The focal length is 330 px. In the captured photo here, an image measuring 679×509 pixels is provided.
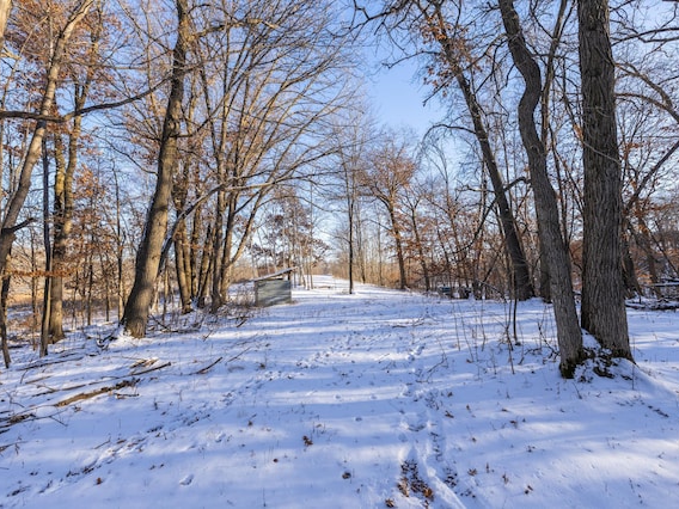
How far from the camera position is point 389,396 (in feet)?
12.5

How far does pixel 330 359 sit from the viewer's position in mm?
5270

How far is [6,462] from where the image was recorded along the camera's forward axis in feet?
8.97

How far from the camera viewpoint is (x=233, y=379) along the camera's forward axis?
446 cm

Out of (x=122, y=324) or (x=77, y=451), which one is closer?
(x=77, y=451)

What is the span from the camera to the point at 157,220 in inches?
281

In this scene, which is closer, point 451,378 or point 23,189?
point 451,378

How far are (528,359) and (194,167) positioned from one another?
47.4ft

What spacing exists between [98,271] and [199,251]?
6.16 m

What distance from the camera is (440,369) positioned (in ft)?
14.7

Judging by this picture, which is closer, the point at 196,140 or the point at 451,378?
the point at 451,378

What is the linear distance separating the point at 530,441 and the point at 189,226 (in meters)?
18.5

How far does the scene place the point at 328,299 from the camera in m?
15.3

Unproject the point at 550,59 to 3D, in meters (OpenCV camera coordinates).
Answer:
(2.58, -2.39, 4.08)

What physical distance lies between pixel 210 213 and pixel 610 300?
16.1 metres

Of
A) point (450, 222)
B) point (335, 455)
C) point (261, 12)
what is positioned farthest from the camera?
point (450, 222)

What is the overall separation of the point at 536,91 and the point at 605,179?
51.6 inches

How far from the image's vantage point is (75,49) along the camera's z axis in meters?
7.15

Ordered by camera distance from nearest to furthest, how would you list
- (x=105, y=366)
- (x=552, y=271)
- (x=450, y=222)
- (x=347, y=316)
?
(x=552, y=271), (x=105, y=366), (x=347, y=316), (x=450, y=222)

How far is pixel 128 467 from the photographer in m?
2.61

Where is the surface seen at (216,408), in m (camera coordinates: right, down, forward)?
(-1.37, 1.71, 3.61)

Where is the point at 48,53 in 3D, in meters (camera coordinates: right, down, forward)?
(-5.65, -3.90, 6.22)

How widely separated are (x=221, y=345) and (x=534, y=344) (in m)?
5.27
